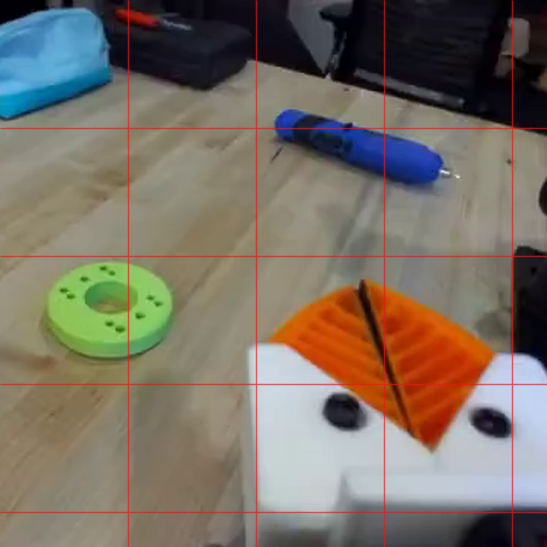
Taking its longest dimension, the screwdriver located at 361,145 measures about 9 in.
